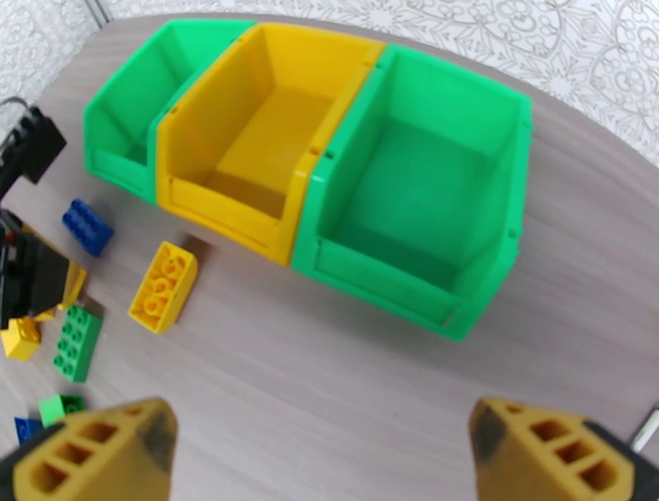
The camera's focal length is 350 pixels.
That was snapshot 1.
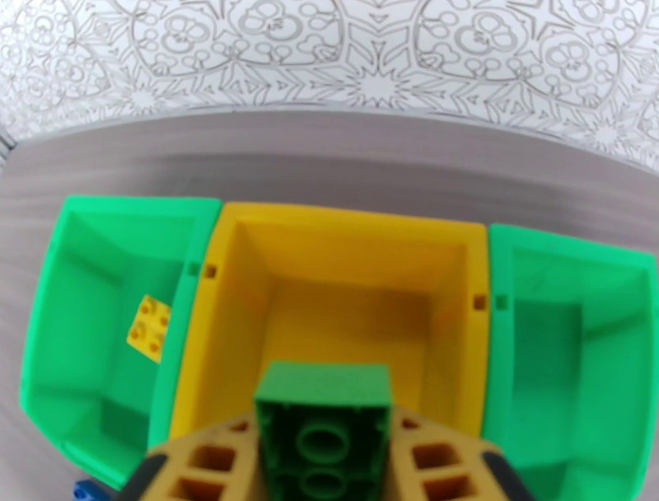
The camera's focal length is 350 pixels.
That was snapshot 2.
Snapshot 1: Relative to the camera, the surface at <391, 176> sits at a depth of 271 mm.
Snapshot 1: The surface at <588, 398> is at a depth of 199 mm.
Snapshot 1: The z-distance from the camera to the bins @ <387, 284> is 204 mm.
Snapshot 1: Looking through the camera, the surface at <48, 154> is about 169 mm away.
